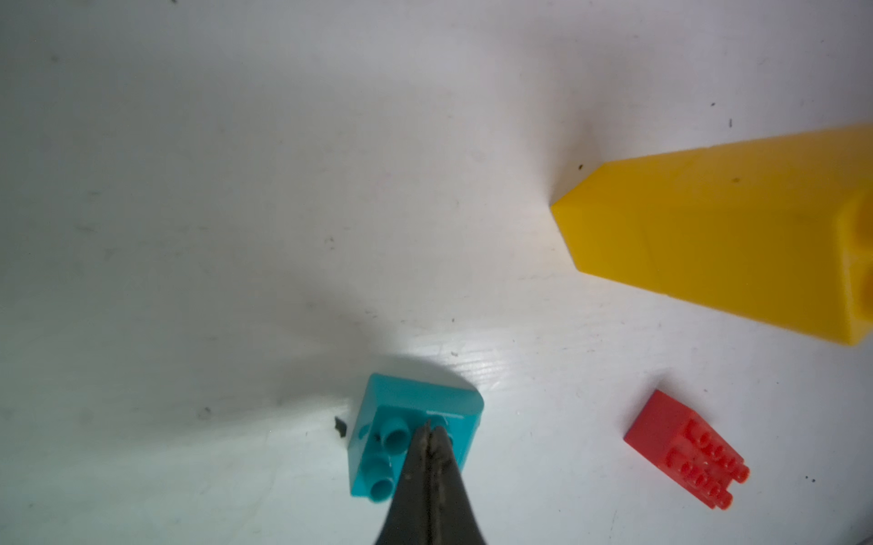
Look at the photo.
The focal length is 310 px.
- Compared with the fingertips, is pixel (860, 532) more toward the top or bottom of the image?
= bottom
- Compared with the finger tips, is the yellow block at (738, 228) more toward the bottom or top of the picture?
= top
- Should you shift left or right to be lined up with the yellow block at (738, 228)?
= right
